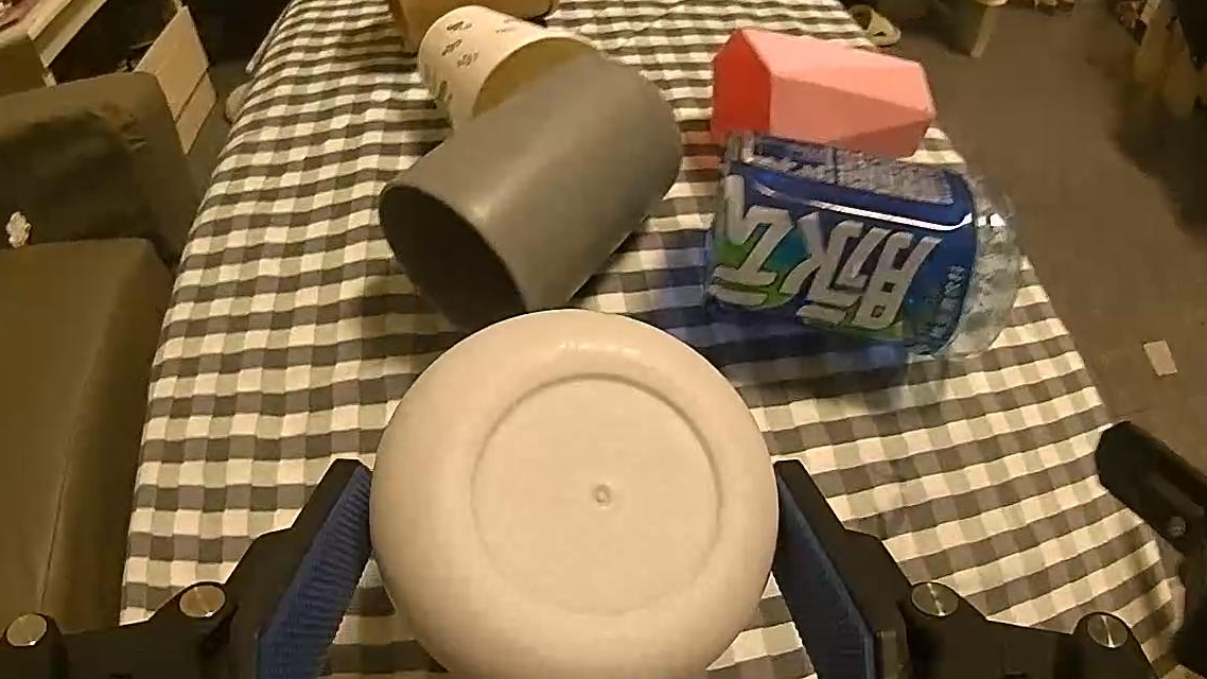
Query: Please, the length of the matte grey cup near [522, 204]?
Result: 11.5 cm
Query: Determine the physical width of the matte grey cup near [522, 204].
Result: 6.6 cm
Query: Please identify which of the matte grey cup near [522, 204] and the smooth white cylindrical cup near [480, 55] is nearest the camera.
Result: the matte grey cup
